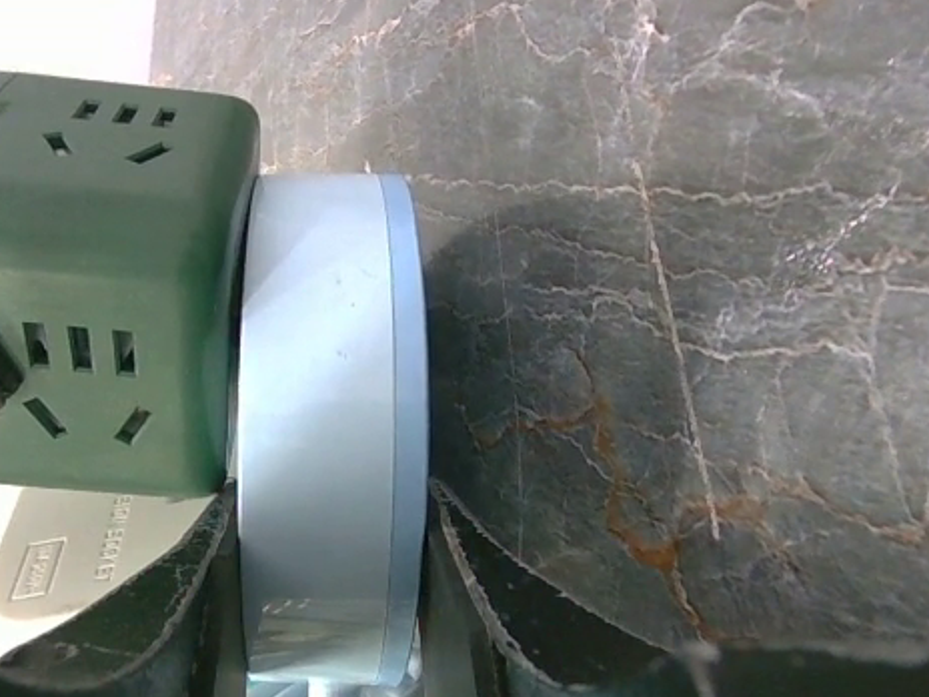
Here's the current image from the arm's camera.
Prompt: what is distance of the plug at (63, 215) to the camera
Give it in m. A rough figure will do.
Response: 0.11 meters.

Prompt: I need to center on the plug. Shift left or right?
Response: Left.

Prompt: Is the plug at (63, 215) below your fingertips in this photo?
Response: No.

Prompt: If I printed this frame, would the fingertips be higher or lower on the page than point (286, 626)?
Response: Higher.

